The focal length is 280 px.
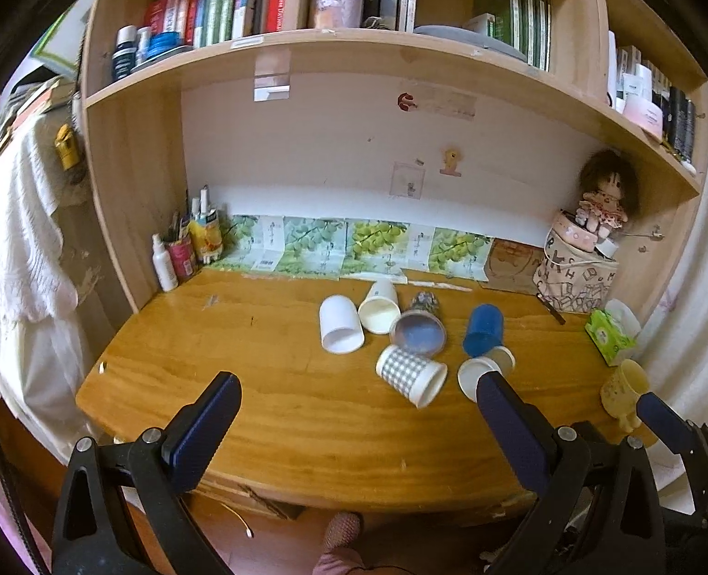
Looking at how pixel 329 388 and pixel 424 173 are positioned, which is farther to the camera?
pixel 424 173

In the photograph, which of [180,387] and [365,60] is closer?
[180,387]

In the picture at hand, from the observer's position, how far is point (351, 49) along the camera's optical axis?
415 mm

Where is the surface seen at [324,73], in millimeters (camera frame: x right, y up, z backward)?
(-59, 433, -450)

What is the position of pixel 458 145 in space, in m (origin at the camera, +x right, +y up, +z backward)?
(0.221, 0.301, -0.517)

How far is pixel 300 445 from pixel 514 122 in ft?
2.32

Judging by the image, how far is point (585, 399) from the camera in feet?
1.16

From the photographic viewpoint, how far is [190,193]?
2.022ft

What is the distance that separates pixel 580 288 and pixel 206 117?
96.5cm

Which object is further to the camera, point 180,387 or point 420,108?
point 420,108

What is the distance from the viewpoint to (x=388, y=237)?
656 millimetres

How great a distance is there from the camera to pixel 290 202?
0.62 meters

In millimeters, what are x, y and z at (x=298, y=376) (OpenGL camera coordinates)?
(-82, -131, -401)

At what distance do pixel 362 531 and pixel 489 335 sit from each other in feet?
2.67

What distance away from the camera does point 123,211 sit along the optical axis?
0.40m

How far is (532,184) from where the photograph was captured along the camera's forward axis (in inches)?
21.10

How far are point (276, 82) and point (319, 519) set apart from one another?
1.24 m

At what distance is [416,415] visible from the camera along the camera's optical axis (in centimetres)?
35.5

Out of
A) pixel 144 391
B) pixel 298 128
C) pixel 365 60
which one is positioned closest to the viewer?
pixel 144 391

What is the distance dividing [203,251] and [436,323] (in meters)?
0.54

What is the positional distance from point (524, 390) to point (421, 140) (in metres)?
0.51

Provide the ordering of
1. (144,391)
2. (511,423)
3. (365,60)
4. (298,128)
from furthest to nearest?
1. (298,128)
2. (365,60)
3. (144,391)
4. (511,423)

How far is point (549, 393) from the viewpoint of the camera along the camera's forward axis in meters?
0.37
